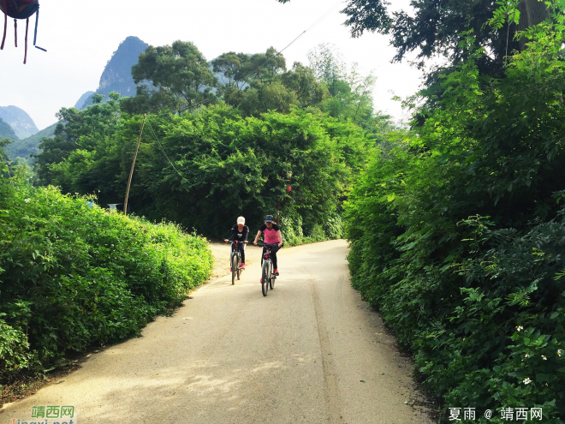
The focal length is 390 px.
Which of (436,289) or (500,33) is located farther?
(500,33)

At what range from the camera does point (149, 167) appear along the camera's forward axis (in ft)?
101

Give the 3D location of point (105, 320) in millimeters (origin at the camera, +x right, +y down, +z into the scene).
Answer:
(-2787, 1714, 6135)

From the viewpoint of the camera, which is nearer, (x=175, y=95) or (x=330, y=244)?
(x=330, y=244)

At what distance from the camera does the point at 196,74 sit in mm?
47466

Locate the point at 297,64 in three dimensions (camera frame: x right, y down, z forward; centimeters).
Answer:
(179, -1766, 4735)

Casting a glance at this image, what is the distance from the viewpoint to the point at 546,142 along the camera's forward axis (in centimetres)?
378

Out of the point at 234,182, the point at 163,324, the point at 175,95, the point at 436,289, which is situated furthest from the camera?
the point at 175,95

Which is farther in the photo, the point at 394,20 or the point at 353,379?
the point at 394,20

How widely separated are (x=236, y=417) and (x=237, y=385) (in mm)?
737

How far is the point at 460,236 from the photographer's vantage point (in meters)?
4.62

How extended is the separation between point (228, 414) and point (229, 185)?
23551mm

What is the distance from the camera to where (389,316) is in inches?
246

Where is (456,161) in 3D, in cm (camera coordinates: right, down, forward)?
(205, -59, 466)

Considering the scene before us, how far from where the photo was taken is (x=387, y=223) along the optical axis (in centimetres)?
807

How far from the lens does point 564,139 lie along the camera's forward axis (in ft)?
12.3

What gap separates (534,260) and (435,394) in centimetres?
191

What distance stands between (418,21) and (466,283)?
48.0 ft

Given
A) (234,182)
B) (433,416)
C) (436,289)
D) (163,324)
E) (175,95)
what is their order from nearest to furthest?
(433,416), (436,289), (163,324), (234,182), (175,95)

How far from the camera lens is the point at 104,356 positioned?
5.56 meters

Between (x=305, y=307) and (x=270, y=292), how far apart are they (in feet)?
6.25

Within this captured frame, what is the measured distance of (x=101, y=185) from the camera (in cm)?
3926

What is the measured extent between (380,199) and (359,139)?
3317 centimetres
